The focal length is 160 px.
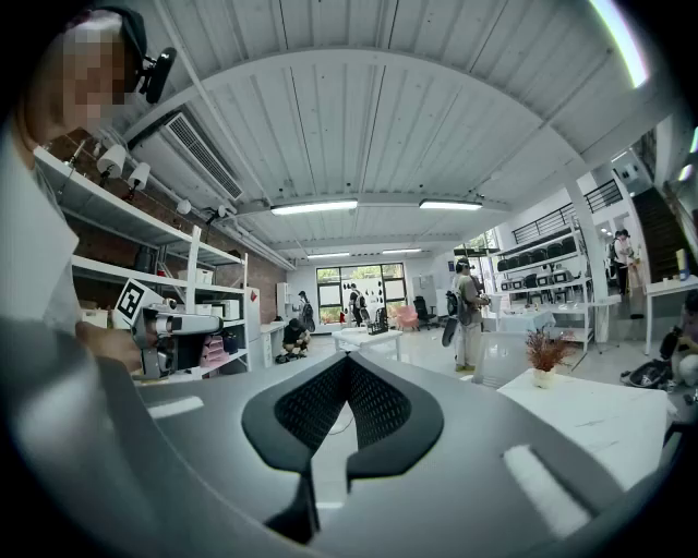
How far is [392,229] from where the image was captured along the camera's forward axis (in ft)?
13.184

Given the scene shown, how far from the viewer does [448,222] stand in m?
3.685

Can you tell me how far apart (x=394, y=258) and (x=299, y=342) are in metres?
3.928

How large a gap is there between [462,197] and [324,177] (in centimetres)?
251.4

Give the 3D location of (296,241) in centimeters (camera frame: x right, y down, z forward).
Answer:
(-141.6, -83.9, 422.5)

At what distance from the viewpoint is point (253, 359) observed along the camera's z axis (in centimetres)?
227.4

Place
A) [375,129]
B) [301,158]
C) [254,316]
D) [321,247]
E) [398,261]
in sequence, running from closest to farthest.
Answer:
[375,129]
[301,158]
[254,316]
[321,247]
[398,261]

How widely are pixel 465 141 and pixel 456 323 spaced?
2351 mm

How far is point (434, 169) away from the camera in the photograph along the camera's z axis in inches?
76.49

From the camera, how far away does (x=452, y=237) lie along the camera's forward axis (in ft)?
14.763

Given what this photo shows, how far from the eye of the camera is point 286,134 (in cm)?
134.3

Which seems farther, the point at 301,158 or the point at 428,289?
the point at 428,289

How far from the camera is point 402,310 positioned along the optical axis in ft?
16.772

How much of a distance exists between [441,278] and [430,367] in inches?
163.30

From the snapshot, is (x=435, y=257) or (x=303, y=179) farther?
(x=435, y=257)

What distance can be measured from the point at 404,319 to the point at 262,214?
15.357 feet

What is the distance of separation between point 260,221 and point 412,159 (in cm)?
295.5

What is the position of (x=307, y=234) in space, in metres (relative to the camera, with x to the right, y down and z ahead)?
(-1.051, -0.946, 3.962)

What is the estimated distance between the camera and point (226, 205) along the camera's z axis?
184.3 centimetres

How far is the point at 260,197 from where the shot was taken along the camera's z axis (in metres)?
2.319

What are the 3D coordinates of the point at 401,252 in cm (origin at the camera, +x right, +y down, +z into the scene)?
(175.8, -69.1, 534.3)

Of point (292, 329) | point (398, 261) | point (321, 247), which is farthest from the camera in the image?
point (398, 261)

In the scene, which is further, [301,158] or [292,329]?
[292,329]
